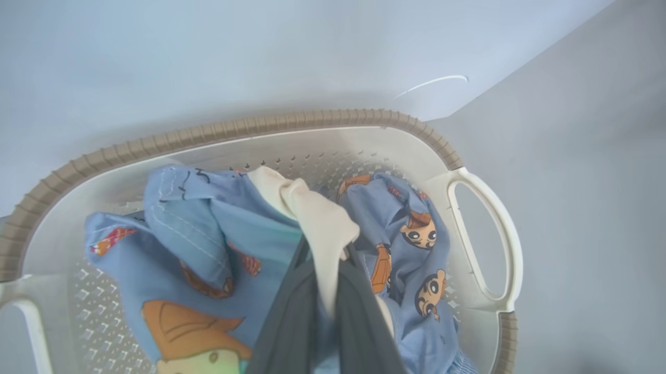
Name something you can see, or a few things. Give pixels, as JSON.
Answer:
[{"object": "beige cloth", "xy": [323, 223]}]

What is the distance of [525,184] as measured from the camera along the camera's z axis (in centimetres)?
41.7

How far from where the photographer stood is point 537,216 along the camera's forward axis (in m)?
0.412

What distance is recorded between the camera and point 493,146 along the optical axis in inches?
16.58

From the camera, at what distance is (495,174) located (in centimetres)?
41.5

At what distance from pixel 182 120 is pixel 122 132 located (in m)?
0.029

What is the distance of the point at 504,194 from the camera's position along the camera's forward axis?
16.29 inches

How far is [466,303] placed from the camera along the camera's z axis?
20.6cm

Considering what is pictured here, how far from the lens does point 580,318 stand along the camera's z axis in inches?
15.46

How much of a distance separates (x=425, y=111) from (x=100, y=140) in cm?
26.0

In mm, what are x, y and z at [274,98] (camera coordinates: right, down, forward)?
(-31, -44, 143)

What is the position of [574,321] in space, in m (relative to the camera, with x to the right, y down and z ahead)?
(0.384, 0.227, 0.388)

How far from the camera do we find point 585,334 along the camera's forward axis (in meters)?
0.388
